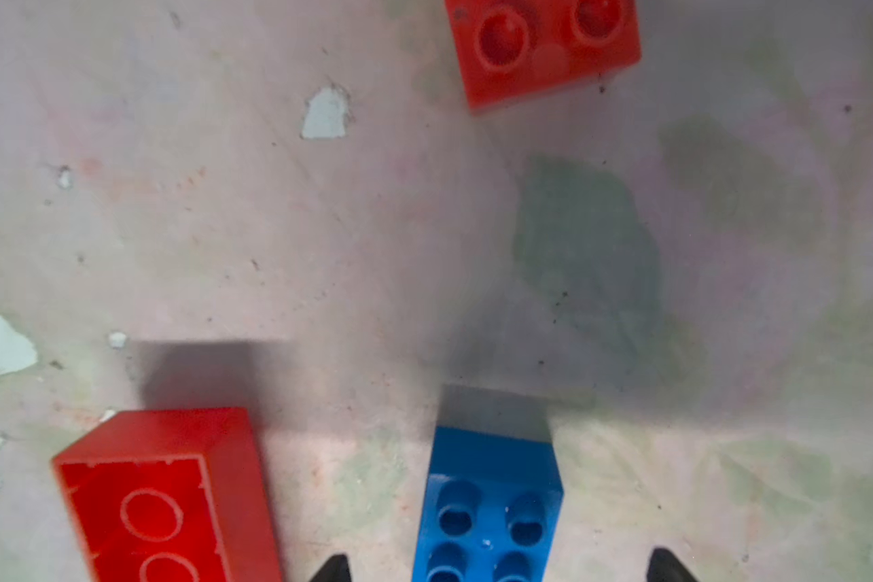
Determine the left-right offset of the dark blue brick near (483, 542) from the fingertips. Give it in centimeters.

0.2 left

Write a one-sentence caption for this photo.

Toy building bricks lie scattered on a worn, paint-stained surface.

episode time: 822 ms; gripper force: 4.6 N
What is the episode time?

822 ms

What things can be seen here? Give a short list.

Toy bricks, a stained surface, dark gripper tips

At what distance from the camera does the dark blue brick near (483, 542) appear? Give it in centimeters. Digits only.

10.9

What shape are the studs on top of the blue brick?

Round, like short hollow cylinders

